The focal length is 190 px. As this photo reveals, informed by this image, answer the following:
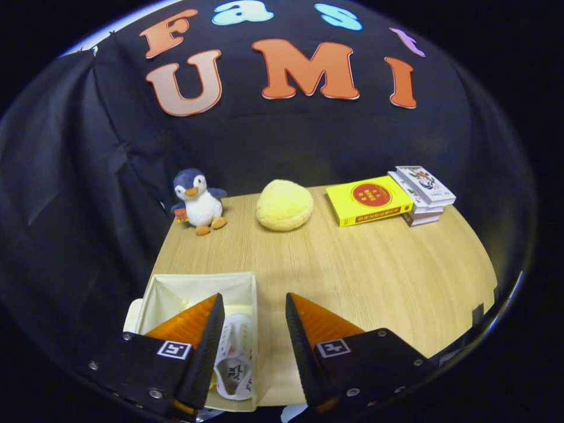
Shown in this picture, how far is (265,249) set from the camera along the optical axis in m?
0.507

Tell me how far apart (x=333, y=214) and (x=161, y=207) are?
2.749 ft

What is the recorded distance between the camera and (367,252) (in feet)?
1.542

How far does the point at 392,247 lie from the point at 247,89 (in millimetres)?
723

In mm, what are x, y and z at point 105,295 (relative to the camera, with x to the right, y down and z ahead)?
(-751, 423, 489)

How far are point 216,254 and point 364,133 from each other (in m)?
0.713

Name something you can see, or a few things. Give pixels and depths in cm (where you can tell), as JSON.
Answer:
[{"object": "light wood-grain table", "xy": [359, 270], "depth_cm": 42.8}, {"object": "plush penguin", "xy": [198, 201], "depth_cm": 52.5}, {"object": "white shoe", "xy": [235, 358]}, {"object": "round yellow cushion", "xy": [284, 204], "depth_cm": 49.8}, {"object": "open cream fabric storage box", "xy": [200, 294], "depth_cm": 29.5}, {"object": "yellow book", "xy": [368, 200], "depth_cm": 56.2}]

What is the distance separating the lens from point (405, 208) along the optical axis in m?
0.519

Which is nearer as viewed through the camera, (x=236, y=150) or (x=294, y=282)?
(x=294, y=282)

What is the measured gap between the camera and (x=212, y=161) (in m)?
0.734

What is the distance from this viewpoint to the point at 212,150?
0.698 metres

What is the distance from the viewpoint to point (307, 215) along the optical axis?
52.4cm

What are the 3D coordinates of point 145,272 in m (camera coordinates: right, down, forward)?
(-0.739, 0.386, 0.821)

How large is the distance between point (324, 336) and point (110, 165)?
0.974m

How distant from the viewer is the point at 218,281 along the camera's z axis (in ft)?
0.860

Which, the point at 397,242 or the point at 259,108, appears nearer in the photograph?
the point at 397,242

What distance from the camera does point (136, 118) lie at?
21.77 inches
